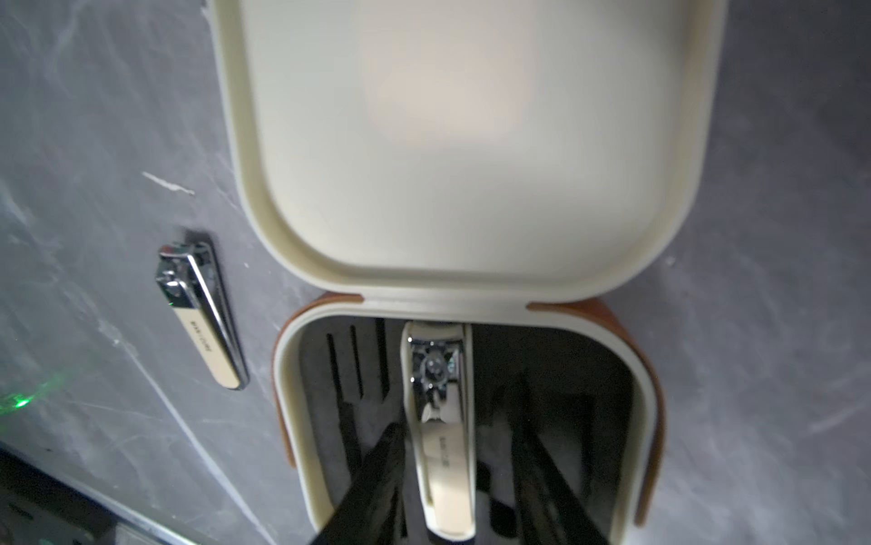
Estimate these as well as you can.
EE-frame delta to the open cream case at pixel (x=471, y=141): Right: 0 inches / up: 3 inches / forward: 1 inch.
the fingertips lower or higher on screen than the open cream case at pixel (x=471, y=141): Lower.
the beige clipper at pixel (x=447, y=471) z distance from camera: 4 inches.
